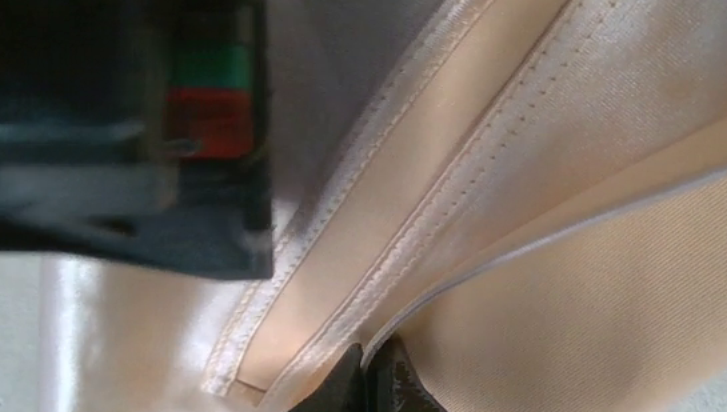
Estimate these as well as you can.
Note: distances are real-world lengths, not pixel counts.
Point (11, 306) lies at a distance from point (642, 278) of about 18.7 cm.
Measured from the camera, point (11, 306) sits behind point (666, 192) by 7.5 cm.
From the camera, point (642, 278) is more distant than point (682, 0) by 2.4 cm.
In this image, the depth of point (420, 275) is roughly 13.6 cm.
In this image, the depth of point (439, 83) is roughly 11.7 cm.
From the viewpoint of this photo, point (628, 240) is 12.1 cm away.
